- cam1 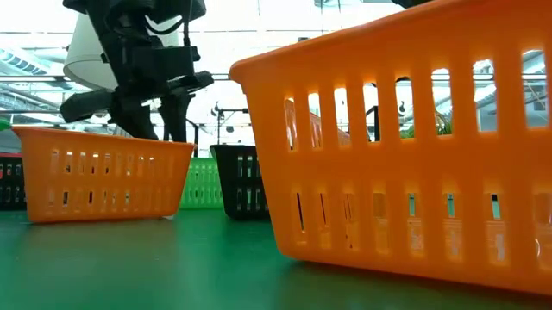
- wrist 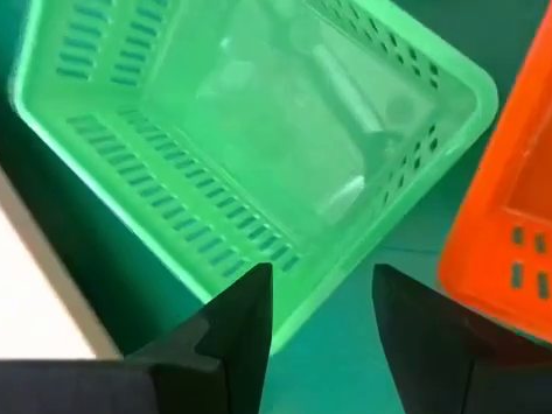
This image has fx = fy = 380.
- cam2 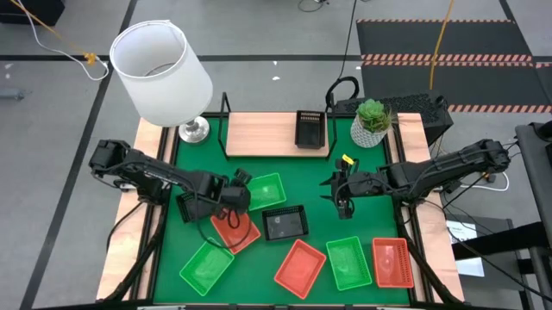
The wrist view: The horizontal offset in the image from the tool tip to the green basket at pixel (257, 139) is 29 millimetres to the left.
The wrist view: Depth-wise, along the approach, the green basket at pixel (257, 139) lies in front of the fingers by 88 millimetres.
